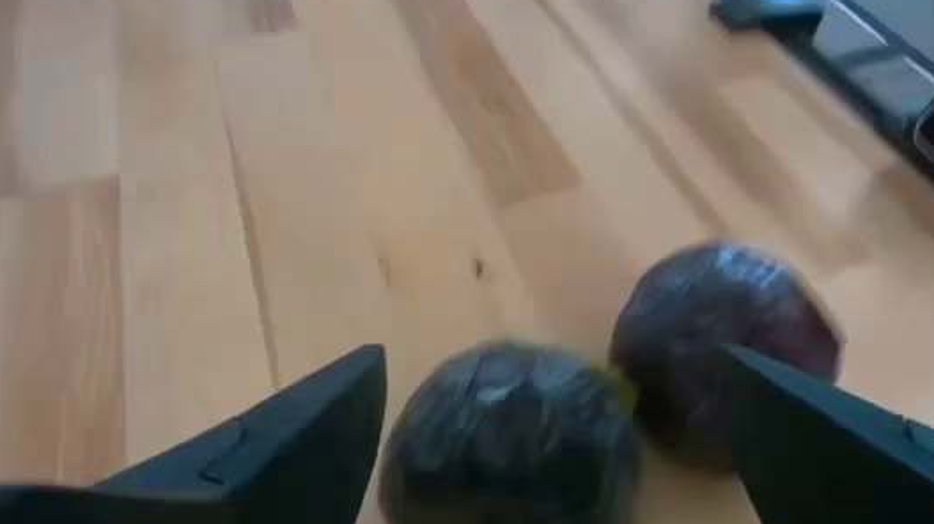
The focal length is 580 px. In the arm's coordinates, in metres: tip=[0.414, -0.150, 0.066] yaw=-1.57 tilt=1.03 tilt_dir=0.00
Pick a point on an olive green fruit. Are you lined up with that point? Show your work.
Olive green fruit: at (505, 461)
Going straight down, the gripper lands at: (557, 403)
Offset right in the picture ≈ -0.011 m
Offset up in the picture ≈ -0.012 m
Picture right, in the arm's axes = (cos(yaw), sin(yaw)) = (cos(-1.57), sin(-1.57)) = (0.001, -1.000)
Picture up, in the arm's axes = (-sin(yaw), cos(yaw)) = (1.000, 0.001)
Move = offset right * picture right + offset up * picture up = -0.011 * (0.001, -1.000) + (-0.012) * (1.000, 0.001) = (-0.012, 0.011) m
Goal = tip + move = (0.414, -0.150) + (-0.012, 0.011) = (0.402, -0.139) m
Distance to move = sqrt((-0.012)^2 + 0.011^2) = 0.016 m
Lined up (within 0.02 m)? 0.016 < 0.02, so yes
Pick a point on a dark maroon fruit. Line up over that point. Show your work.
Dark maroon fruit: at (692, 324)
Going straight down, the gripper lands at: (557, 403)
Offset right in the picture ≈ 0.036 m
Offset up in the picture ≈ 0.027 m
Picture right, in the arm's axes = (cos(yaw), sin(yaw)) = (cos(-1.57), sin(-1.57)) = (0.001, -1.000)
Picture up, in the arm's axes = (-sin(yaw), cos(yaw)) = (1.000, 0.001)
Move = offset right * picture right + offset up * picture up = 0.036 * (0.001, -1.000) + 0.027 * (1.000, 0.001) = (0.027, -0.036) m
Goal = tip + move = (0.414, -0.150) + (0.027, -0.036) = (0.441, -0.186) m
Distance to move = sqrt(0.027^2 + (-0.036)^2) = 0.045 m
Lined up already (within 0.02 m)? 0.045 >= 0.02, so no
